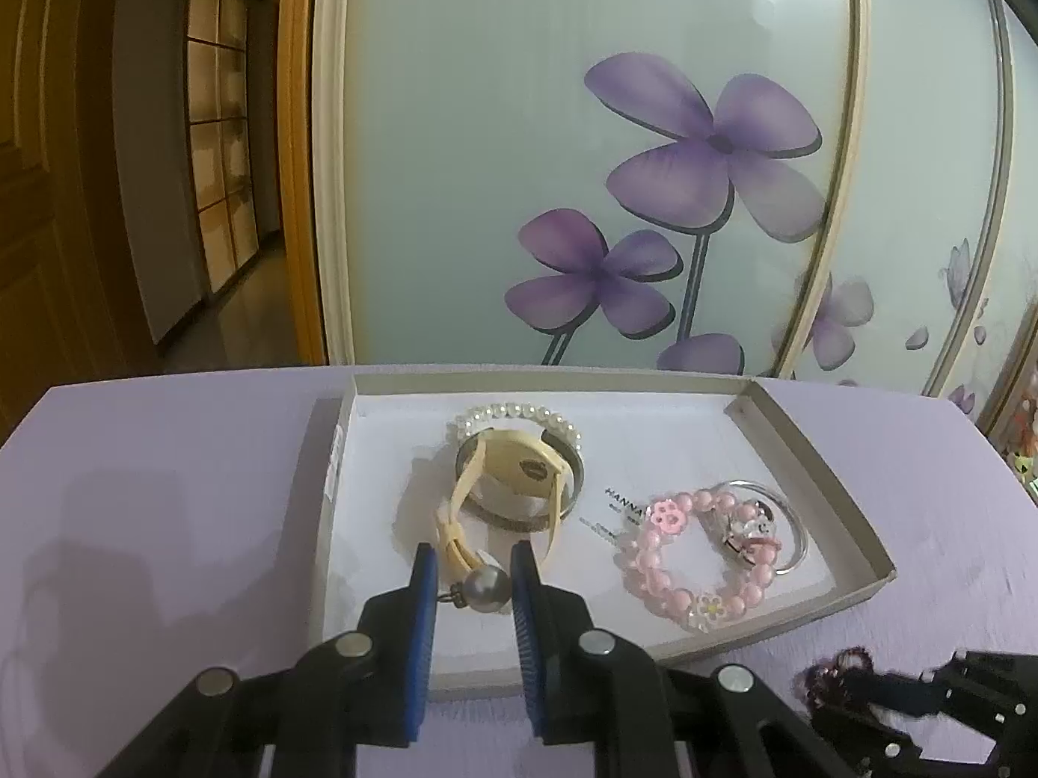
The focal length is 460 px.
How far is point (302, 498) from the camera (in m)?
0.232
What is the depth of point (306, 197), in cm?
50.1
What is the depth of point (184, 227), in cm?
175.4
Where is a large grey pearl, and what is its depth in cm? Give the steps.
Location: (486, 586)
Endpoints: (469, 606), (504, 571)
Span in the image = √((504 - 469)² + (606 - 571)²) = 49 px
Actual span ≈ 1.3 cm
Depth = focal length · actual span / span in the image = 460 · 1.3 / 49 = 12.2 cm
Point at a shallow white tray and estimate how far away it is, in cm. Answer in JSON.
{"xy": [656, 434], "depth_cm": 28.8}
